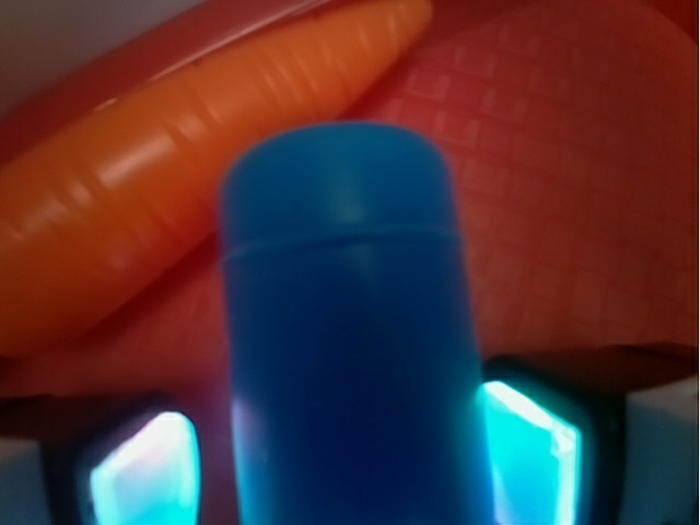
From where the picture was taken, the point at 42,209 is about 64 mm away.
